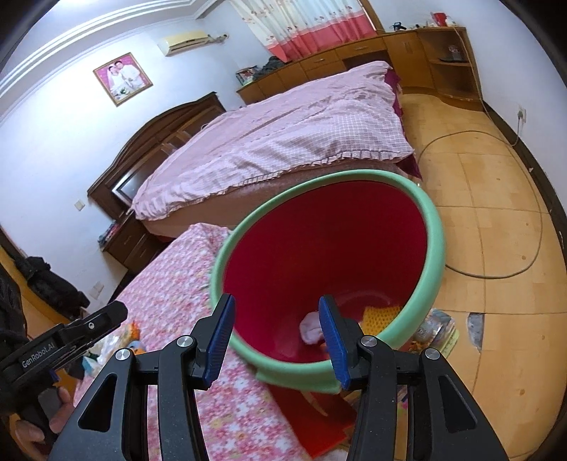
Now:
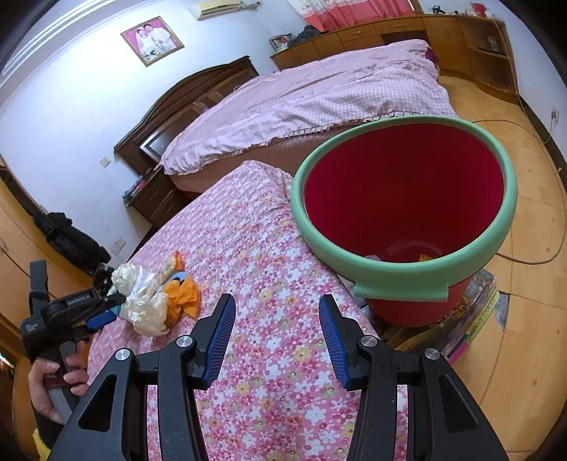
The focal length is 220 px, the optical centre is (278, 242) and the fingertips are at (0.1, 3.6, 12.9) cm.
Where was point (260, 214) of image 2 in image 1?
[193, 292]
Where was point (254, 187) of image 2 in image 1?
[193, 259]
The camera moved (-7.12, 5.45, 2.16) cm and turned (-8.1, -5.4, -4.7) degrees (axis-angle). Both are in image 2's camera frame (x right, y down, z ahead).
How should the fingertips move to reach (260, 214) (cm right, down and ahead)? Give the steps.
In image 1: (193, 292)
Lens distortion: too large to triangulate
Depth ≈ 27.3 cm
Right of the camera = (x - centre x) * depth / focal length = (260 - 278) * 27.3 / 220 = -2.2 cm
Down from the camera = (y - centre y) * depth / focal length = (214 - 242) * 27.3 / 220 = -3.5 cm
Offset = (right, down, depth) - fingertips = (-2.2, -3.5, 27.3) - (0.1, 3.6, 12.9) = (-2.3, -7.1, 14.4) cm
Would the fingertips close on that exact spot? no
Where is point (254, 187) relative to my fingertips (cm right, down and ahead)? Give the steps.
In image 1: (193, 259)
Lens distortion: too large to triangulate
Depth ≈ 33.4 cm
Right of the camera ≈ -3.8 cm
Down from the camera ≈ -8.7 cm
Offset = (right, down, depth) - fingertips = (-3.8, -8.7, 33.4) - (0.1, 3.6, 12.9) = (-3.9, -12.3, 20.5) cm
Would the fingertips close on that exact spot? no
